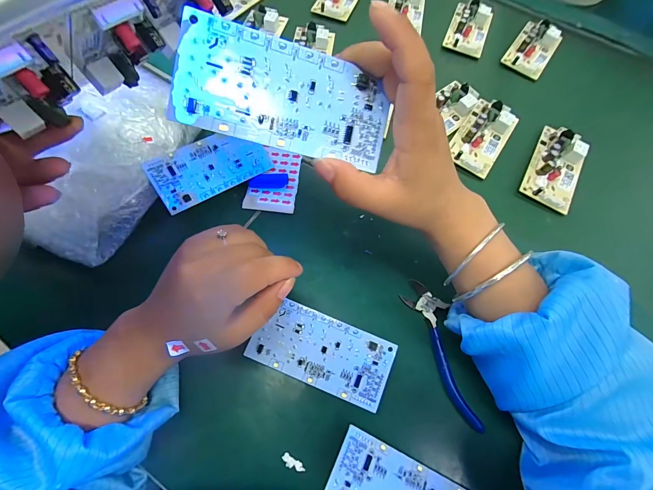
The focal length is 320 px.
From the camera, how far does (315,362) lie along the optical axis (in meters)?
0.257

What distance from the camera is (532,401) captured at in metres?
0.210

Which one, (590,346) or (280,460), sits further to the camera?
(280,460)

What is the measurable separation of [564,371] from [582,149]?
27.9 cm

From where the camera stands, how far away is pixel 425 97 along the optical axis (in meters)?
0.156

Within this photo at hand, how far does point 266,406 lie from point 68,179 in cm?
26.4

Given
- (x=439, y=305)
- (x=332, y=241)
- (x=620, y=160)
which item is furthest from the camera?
(x=620, y=160)

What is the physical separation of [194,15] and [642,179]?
22.70 inches

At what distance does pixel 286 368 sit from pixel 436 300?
0.147 metres

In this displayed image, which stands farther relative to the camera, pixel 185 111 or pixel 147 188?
pixel 147 188

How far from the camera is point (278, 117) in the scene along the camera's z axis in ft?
0.563

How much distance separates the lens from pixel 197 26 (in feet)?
0.516

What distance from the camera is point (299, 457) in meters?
0.244

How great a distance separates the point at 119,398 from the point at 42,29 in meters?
0.209

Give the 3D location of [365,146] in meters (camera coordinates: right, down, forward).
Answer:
(0.023, -0.057, 0.185)

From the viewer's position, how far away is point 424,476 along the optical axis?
0.230 metres

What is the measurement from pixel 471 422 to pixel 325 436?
117mm

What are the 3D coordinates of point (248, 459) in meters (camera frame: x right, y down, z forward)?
(-0.061, 0.167, 0.246)

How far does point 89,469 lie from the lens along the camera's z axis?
0.584ft

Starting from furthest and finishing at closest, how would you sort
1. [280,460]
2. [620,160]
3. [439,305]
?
1. [620,160]
2. [439,305]
3. [280,460]

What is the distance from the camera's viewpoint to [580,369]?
7.60 inches

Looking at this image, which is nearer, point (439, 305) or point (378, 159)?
point (378, 159)

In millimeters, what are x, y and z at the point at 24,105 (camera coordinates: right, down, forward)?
(-179, -83, 187)
